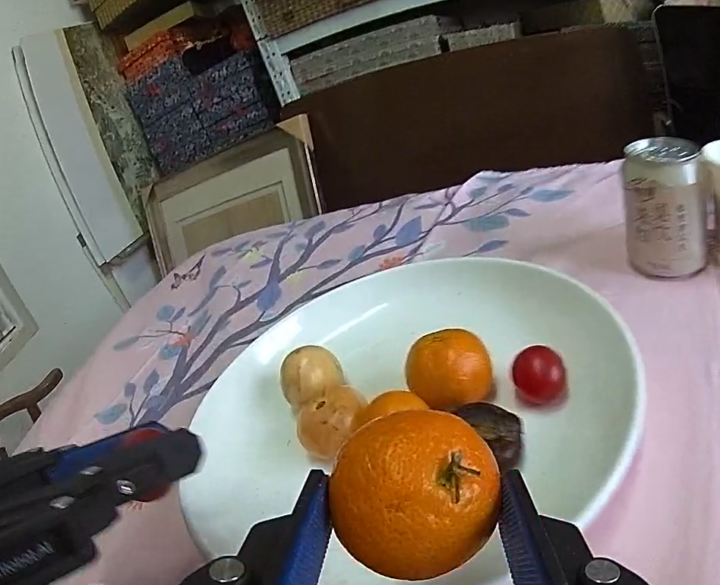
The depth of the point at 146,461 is 14.8 cm.
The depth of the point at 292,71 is 116.9 cm.
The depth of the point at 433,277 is 33.6 cm.
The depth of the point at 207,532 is 19.8 cm.
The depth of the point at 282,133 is 117.7 cm.
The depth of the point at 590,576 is 6.3 cm.
